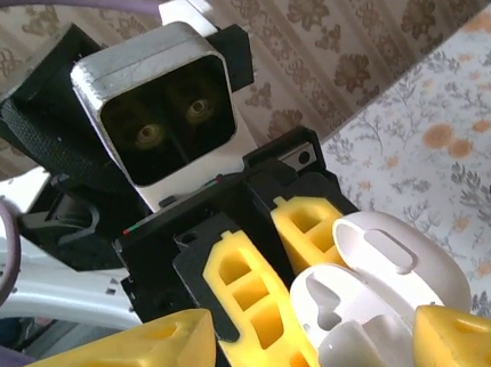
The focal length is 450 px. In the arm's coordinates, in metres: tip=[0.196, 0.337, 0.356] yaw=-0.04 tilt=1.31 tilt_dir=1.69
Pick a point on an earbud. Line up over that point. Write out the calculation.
Earbud: at (348, 358)
Where the gripper would land: (355, 358)
Gap right in the picture ≈ -0.001 m
Gap up in the picture ≈ 0.001 m
Picture right, in the arm's axes = (cos(yaw), sin(yaw)) = (cos(-0.04), sin(-0.04)) = (0.999, -0.040)
Picture up, in the arm's axes = (-sin(yaw), cos(yaw)) = (0.040, 0.999)
Move = gap right × picture right + gap up × picture up = -0.001 × (0.999, -0.040) + 0.001 × (0.040, 0.999) = (-0.001, 0.001) m
Target = tip + move = (0.196, 0.337) + (-0.001, 0.001) = (0.195, 0.338) m
Length of the move = √((-0.001)² + 0.001²) = 0.001 m
Lined up before the move (within 0.02 m)? 0.001 < 0.02, so yes
